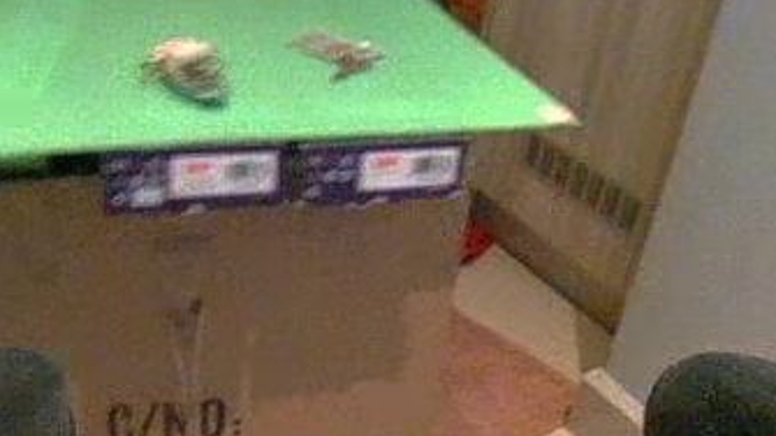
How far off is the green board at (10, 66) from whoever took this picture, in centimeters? Approximately 73.8 centimeters
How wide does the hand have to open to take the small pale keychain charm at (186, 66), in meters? Approximately 0.063 meters
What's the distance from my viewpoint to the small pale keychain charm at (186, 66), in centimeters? Approximately 71.4 centimeters
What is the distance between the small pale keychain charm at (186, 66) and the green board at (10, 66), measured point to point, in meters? Approximately 0.143 meters
